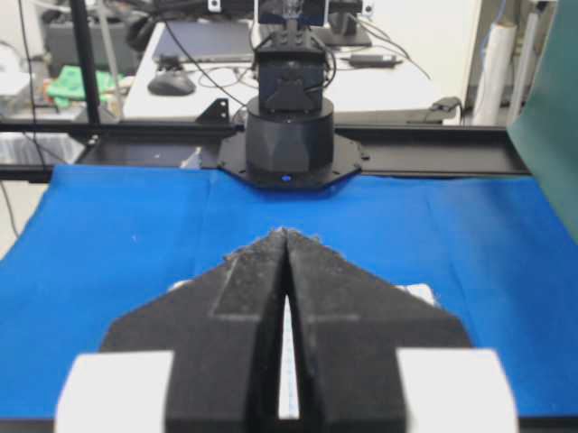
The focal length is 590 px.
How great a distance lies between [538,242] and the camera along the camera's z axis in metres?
0.71

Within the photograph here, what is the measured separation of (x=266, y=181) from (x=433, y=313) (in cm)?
70.4

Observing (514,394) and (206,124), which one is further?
(206,124)

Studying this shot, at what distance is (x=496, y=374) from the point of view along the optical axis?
0.255ft

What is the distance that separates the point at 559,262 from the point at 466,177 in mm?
227

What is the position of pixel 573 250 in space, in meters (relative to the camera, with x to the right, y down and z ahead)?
(0.340, 0.030, 0.693)

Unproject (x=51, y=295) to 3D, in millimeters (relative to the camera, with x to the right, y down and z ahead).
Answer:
(-241, 73, 604)

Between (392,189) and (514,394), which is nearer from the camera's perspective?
(514,394)

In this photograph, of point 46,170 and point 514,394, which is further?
point 46,170

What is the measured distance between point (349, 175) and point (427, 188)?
10.9 cm

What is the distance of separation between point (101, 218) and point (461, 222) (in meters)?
0.45

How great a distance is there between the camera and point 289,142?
795 mm

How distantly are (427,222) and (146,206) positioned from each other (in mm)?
360

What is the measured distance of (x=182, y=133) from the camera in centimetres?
97.0

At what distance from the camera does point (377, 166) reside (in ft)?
2.90

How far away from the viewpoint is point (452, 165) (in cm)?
89.5

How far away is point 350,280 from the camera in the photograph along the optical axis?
0.366 feet

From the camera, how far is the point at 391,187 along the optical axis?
0.81m

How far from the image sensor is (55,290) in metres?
0.61

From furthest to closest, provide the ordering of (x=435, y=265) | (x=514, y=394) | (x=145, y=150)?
1. (x=145, y=150)
2. (x=435, y=265)
3. (x=514, y=394)

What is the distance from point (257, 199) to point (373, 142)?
11.08 inches

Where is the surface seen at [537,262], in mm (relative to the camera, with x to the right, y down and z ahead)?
(287, 43, 668)

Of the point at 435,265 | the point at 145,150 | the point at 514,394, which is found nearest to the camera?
the point at 514,394
